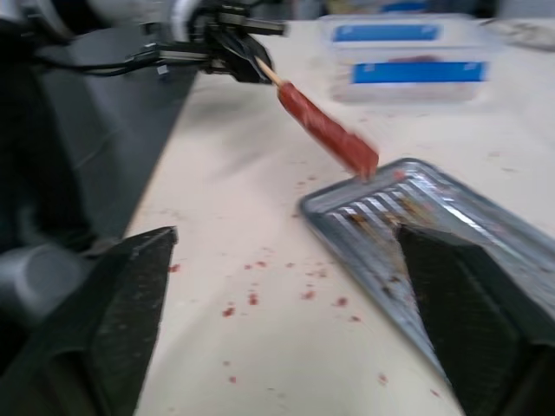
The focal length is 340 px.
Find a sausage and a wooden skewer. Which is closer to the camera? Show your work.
Sausage: at (326, 129), depth ≈ 23.9 cm
Wooden skewer: at (266, 69), depth ≈ 29.8 cm
Depths: 23.9 < 29.8
Answer: sausage
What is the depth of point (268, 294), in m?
0.223
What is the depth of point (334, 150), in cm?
23.8
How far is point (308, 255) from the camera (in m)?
0.246
